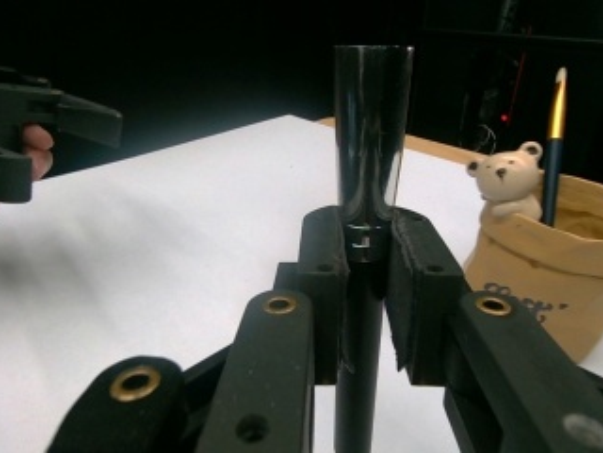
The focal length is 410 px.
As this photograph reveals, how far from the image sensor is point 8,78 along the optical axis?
0.894 feet

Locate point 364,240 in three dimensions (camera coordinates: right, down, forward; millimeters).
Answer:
(13, 3, 82)

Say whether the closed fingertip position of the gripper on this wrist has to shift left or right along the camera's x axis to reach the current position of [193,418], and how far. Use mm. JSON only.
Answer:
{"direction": "left", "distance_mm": 31}

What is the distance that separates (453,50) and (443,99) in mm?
170

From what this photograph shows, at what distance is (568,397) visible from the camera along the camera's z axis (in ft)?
0.149

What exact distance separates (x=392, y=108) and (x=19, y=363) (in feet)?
0.809

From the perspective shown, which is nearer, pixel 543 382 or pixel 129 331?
pixel 543 382

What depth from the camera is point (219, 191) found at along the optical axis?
41.2 cm

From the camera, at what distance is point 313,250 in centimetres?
7.3

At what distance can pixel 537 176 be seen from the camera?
186 mm

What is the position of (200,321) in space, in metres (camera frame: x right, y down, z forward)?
(-0.060, 0.057, 0.251)

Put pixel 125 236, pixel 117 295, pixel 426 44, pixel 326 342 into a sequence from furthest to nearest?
pixel 426 44
pixel 125 236
pixel 117 295
pixel 326 342

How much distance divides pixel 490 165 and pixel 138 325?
216 mm

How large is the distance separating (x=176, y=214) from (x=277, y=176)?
11.6 centimetres

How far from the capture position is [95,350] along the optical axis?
0.235 meters

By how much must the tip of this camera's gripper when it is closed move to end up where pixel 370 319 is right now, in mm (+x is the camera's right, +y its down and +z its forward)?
(0, 15, -20)

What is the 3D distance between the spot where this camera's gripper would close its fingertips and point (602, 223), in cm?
18.0

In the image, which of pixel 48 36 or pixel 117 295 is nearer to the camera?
pixel 117 295

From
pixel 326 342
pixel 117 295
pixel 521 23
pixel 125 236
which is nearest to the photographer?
pixel 326 342

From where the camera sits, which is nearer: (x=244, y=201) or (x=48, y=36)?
(x=244, y=201)

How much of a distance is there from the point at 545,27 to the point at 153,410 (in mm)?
2044

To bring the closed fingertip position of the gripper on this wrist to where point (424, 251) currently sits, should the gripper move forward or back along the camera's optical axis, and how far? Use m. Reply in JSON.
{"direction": "back", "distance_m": 0.038}

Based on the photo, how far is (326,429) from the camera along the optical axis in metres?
0.184

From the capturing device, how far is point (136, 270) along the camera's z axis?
30.0cm

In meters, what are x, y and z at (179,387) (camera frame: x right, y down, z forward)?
(-0.016, 0.021, 0.054)

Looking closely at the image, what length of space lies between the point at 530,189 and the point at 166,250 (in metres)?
0.254

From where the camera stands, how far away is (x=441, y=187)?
397 mm
